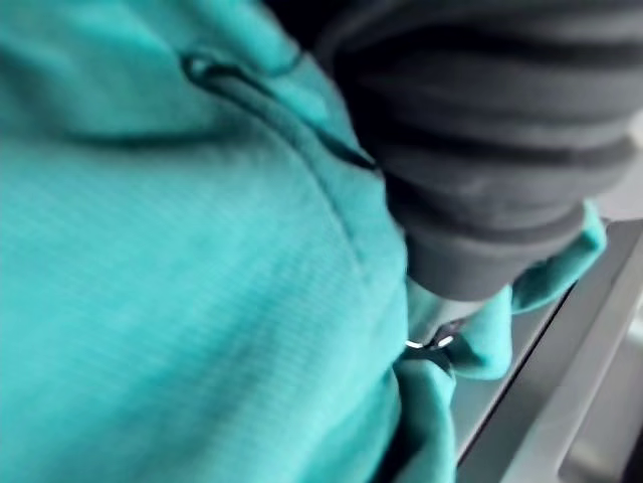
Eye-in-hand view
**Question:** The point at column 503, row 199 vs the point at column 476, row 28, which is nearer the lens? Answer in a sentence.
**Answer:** It looks like the point at column 476, row 28 is nearer.

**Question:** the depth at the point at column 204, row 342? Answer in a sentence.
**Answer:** I'd estimate 42 mm.

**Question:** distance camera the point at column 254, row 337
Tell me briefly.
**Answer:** Depth: 44 mm.

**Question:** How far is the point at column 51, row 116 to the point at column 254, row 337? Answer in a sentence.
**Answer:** They're about 37 mm apart.

